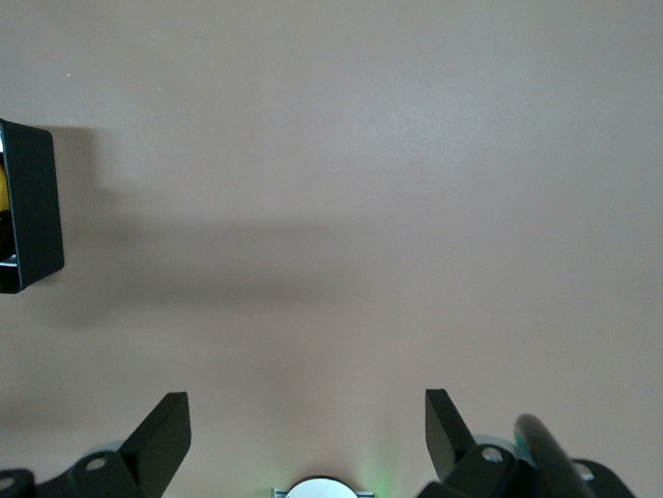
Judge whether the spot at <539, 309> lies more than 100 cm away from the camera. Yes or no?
no
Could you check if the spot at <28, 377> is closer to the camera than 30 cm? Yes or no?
no
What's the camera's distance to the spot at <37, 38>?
58.8 cm
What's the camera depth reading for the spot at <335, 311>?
65.4 cm
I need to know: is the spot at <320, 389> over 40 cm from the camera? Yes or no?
yes
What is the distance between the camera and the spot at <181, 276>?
65.4 cm
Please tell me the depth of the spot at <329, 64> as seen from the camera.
57.9 cm
